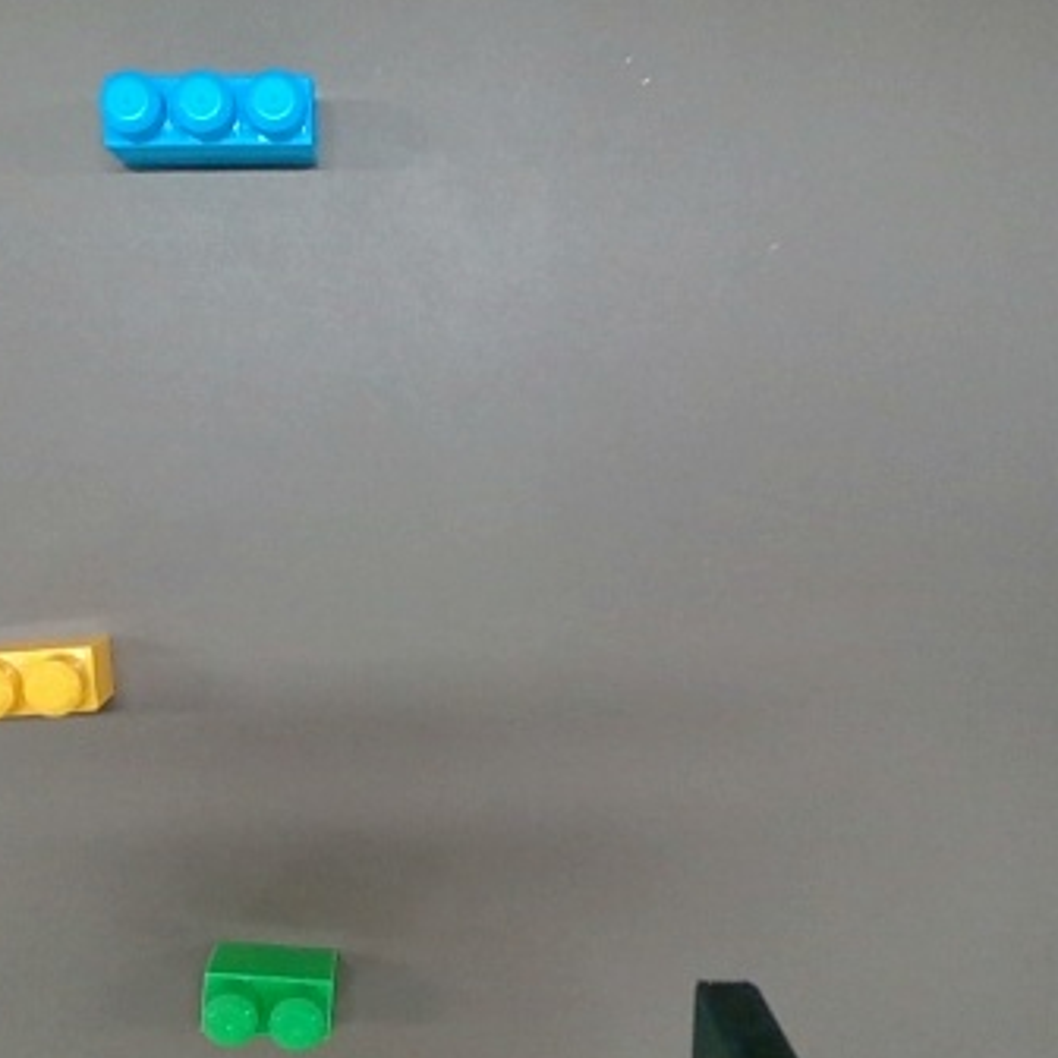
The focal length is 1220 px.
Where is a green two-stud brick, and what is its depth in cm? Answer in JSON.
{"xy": [272, 990], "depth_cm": 58.8}
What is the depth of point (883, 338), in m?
0.603
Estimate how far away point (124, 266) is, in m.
0.589
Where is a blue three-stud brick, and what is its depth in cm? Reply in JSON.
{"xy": [212, 114], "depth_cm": 54.3}
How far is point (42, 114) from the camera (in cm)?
57.9
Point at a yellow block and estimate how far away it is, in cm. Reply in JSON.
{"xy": [36, 684], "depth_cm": 55.6}
